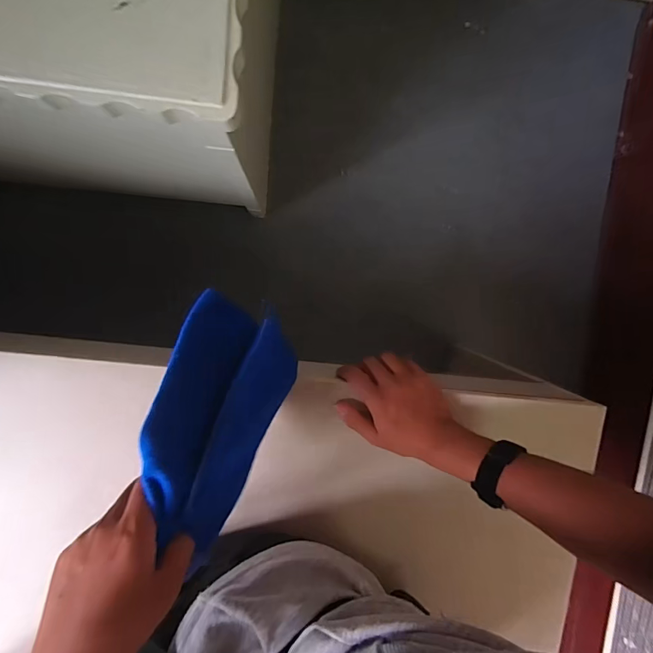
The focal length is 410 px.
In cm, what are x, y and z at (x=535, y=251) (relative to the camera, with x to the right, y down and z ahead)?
(49.5, -17.8, 97.4)

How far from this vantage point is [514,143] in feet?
3.073

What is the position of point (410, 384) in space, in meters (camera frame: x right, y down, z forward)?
(0.095, 0.065, 0.463)

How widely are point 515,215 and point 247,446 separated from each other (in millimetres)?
845

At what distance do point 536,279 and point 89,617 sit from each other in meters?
1.014

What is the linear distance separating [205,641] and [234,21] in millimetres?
470

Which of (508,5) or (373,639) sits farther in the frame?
(508,5)

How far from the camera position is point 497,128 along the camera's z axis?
36.73 inches

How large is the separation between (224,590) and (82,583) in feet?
0.447

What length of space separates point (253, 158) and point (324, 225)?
0.701ft

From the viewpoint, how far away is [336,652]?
0.271m

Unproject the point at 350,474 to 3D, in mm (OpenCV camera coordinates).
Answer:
(33, 199, 556)

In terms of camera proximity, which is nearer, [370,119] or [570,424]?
[570,424]

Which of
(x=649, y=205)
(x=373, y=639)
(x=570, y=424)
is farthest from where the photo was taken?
(x=649, y=205)

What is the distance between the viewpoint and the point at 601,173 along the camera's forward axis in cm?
92.6

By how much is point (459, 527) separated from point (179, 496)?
40.2cm

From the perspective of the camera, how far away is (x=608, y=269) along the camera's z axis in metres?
0.883

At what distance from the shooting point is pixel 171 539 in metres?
0.309

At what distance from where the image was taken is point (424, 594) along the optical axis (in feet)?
1.730

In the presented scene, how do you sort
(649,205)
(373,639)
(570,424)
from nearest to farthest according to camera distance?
1. (373,639)
2. (570,424)
3. (649,205)

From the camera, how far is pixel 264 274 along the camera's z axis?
3.295ft

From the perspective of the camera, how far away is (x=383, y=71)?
888 mm
